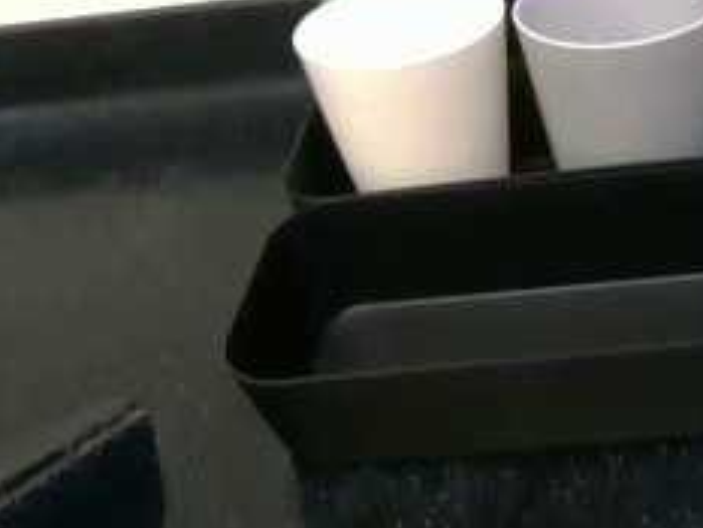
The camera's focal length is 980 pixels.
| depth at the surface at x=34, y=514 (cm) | 9 |
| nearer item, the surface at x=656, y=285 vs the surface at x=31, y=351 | surface at x=656, y=285 |
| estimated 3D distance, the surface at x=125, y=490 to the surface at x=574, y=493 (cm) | 20 |
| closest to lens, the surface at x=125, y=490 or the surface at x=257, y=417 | surface at x=125, y=490 |
